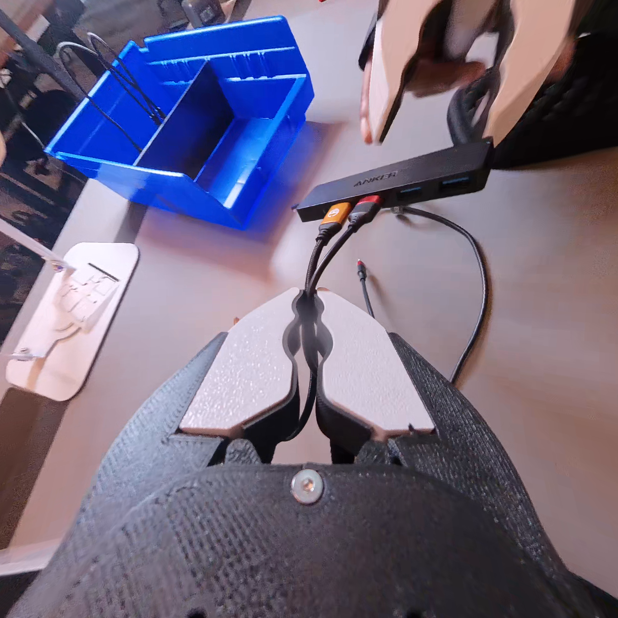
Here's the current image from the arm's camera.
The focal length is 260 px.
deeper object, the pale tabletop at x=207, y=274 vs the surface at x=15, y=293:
the surface at x=15, y=293
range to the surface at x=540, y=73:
123 millimeters
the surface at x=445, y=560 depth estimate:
41 millimeters
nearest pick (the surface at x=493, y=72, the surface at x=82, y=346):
the surface at x=493, y=72
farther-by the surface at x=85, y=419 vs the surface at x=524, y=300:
97 millimeters
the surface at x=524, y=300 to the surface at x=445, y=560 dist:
232 millimeters
